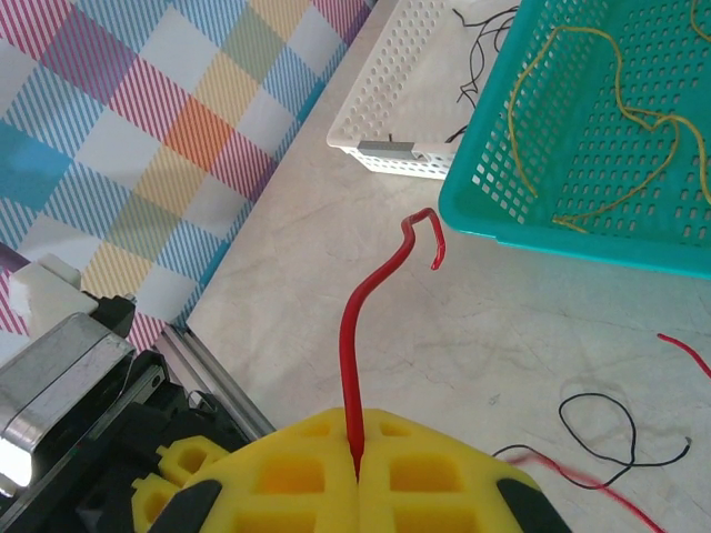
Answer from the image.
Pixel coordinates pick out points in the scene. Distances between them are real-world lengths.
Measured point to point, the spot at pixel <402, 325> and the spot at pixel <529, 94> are 24.7 centimetres apart.
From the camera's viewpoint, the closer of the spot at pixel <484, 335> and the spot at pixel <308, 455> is the spot at pixel <308, 455>.
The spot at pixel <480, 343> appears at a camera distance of 39.3 centimetres.
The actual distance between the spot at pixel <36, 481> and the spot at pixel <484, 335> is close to 33.4 centimetres.
